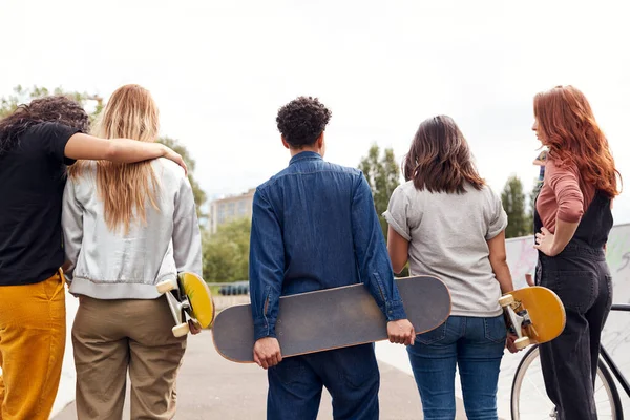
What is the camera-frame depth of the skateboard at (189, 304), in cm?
288.7
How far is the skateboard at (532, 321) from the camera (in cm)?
308.2
